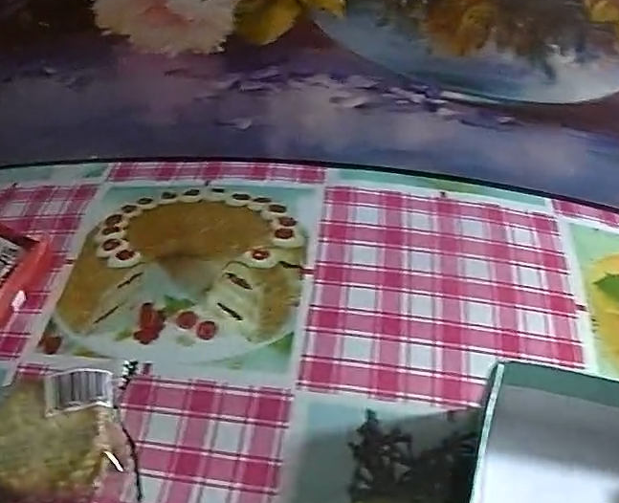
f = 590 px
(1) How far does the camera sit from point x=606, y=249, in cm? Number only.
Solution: 28.0
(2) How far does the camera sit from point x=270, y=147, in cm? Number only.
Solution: 31.8
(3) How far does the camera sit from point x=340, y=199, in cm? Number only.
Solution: 29.8
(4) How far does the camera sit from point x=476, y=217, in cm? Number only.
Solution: 29.1
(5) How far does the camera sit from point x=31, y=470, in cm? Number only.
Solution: 17.7
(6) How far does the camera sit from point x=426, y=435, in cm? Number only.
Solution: 20.9
